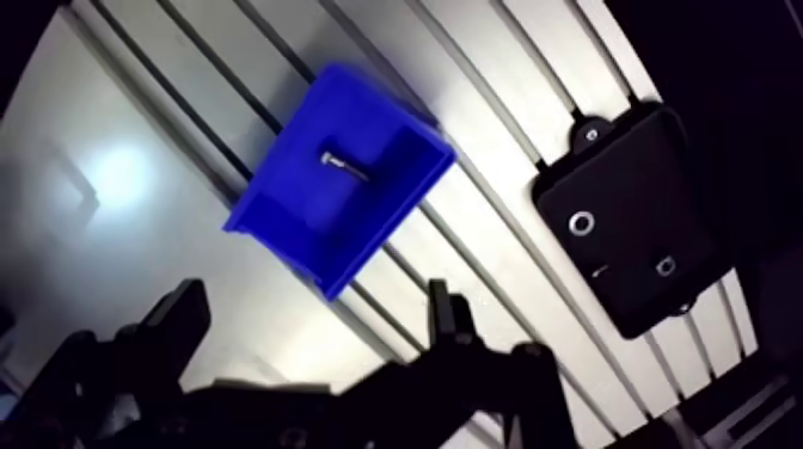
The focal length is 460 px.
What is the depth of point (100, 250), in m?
0.42
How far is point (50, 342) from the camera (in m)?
0.49
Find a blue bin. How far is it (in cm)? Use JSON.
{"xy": [319, 214], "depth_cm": 39.6}
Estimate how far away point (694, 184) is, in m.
0.36
